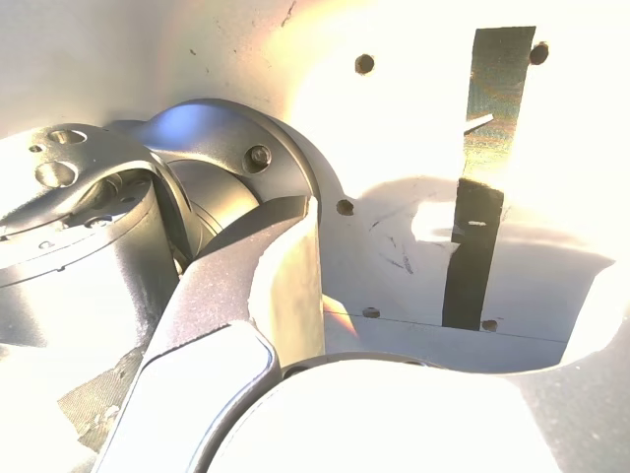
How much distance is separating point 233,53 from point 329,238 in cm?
10.2

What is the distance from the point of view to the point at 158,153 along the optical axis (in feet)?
0.58

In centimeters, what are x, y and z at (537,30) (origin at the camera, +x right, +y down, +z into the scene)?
(8.1, -7.5, 13.7)

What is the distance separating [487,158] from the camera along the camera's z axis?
16.5 cm

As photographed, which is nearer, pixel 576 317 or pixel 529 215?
pixel 529 215

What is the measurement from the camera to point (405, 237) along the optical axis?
19.7 cm

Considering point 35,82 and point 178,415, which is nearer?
point 178,415

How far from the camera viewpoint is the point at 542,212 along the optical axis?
6.75 inches

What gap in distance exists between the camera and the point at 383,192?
0.613 feet

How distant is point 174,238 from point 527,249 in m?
0.16

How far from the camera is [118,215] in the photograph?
0.342ft

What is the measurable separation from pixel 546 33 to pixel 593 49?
1.7 cm

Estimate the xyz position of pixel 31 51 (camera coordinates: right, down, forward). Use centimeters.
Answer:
(-14.4, -9.5, 19.5)

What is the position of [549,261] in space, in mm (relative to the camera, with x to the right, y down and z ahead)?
(114, 12, 183)

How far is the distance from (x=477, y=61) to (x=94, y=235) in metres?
0.15

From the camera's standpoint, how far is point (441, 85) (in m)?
0.15

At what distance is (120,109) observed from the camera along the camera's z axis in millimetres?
200

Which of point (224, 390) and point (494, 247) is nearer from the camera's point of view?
point (224, 390)

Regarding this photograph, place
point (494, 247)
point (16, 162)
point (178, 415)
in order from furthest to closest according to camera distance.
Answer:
point (494, 247), point (16, 162), point (178, 415)

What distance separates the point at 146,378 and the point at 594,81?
17.3 cm

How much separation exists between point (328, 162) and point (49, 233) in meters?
0.12

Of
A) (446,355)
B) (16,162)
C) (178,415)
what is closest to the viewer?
(178,415)

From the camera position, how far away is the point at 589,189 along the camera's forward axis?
6.35 inches
